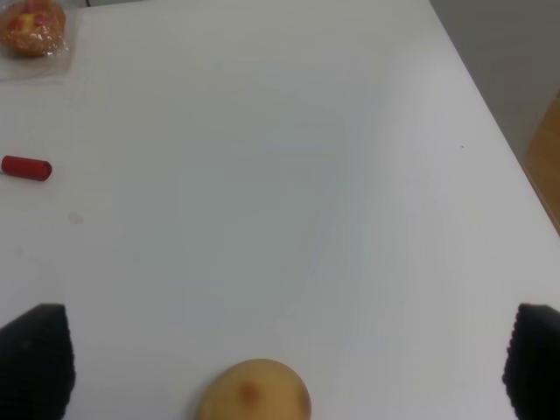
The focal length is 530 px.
is the spot at x=254, y=395 behind the point at x=305, y=128 depth-wise No
how far between the point at x=28, y=398 and the point at x=379, y=339
I need it in cm. No need to be exact. 31 cm
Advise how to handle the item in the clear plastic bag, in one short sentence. Grip it gently so that neither the bag nor what's inside gets crushed.
Find the real distance, not the image one, between the spot at x=254, y=395 and the point at x=119, y=156. I need it in cm. No need to be exact. 27 cm
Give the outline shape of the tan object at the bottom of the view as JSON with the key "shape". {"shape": "round"}
how far away is the point at x=342, y=134 from the camera in this shot
I need it in cm. No need to be exact. 51 cm
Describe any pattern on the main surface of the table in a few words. Plain, nearly unmarked white
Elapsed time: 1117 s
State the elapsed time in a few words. 1117 s
